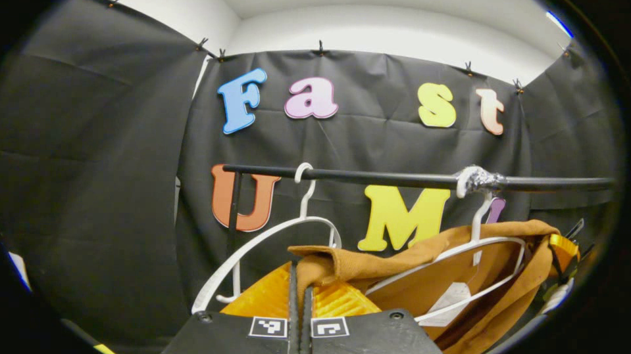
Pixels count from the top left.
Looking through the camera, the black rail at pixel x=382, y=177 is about 225 mm away.
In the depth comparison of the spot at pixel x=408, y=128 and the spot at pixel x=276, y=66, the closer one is the spot at pixel x=408, y=128.
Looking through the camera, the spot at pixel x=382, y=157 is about 716 mm away.
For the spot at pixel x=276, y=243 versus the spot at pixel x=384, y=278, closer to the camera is the spot at pixel x=384, y=278.
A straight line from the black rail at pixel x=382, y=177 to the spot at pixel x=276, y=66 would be 856 mm long.
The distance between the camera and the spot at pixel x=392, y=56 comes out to 755 mm.
